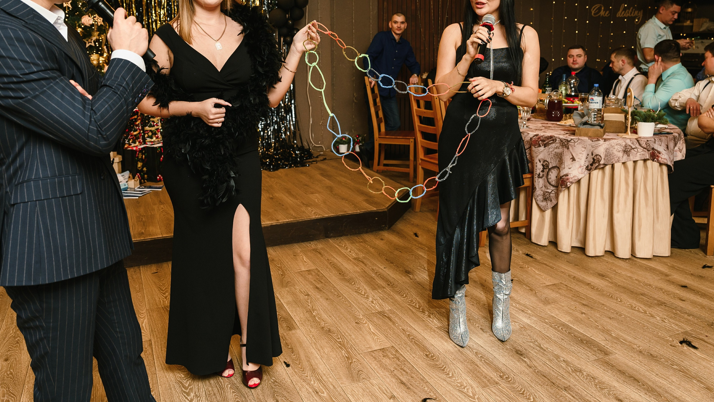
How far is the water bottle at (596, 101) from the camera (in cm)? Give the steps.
Opposite edges: (595, 84), (595, 123)
True size ≈ 29.3 cm
Size in the image = 123 - 84 = 39 px
Focal length ≈ 560 px
Distance = focal length × true size / size in the image = 560 × 29.3 / 39 = 420.7 cm
